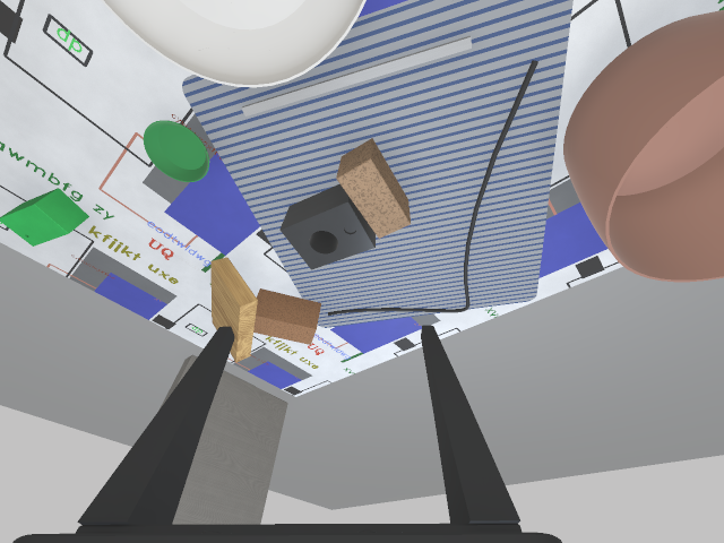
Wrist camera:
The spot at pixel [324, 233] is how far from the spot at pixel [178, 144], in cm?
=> About 19.6 centimetres
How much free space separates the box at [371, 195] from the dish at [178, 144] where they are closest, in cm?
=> About 14.8 centimetres
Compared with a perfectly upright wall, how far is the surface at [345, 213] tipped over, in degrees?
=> About 89°
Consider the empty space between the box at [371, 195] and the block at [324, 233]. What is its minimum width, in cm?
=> About 0.5 centimetres
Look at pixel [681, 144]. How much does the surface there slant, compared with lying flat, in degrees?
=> About 0°
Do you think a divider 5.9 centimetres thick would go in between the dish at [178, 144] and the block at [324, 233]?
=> Yes
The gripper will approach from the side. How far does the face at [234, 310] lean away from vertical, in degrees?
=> About 46°
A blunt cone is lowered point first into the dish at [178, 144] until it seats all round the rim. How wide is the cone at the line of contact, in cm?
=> About 6.8 centimetres
